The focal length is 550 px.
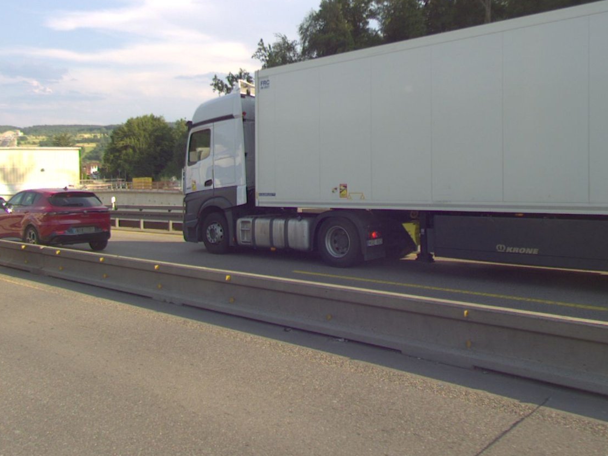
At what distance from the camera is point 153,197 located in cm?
7976

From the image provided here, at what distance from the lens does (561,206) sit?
782cm

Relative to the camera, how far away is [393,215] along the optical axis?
11542mm

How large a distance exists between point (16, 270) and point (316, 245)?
5782mm

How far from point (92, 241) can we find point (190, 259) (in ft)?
8.43

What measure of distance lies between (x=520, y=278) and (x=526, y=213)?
109 cm

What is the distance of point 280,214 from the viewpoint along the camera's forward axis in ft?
40.6

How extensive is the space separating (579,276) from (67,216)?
10322 millimetres

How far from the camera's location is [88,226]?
12510mm

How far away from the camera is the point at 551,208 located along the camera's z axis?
7882 millimetres

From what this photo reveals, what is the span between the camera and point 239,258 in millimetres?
12166

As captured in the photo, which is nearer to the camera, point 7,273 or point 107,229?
point 7,273

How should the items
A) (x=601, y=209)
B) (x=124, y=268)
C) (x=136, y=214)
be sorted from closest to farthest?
1. (x=601, y=209)
2. (x=124, y=268)
3. (x=136, y=214)

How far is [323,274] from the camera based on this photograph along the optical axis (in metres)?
9.77

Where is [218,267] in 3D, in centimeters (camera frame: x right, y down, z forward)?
(-168, 75, 1088)

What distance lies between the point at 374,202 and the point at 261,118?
10.7 feet

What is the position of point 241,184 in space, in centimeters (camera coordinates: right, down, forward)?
(-140, -95, 1214)

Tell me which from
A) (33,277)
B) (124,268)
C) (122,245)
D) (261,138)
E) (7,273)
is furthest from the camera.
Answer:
(122,245)

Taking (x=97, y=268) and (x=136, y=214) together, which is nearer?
(x=97, y=268)

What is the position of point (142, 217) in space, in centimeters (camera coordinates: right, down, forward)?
(-630, -42, 2128)

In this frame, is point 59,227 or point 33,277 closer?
point 33,277

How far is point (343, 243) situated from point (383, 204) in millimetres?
1263

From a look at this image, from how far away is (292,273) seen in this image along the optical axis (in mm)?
9872
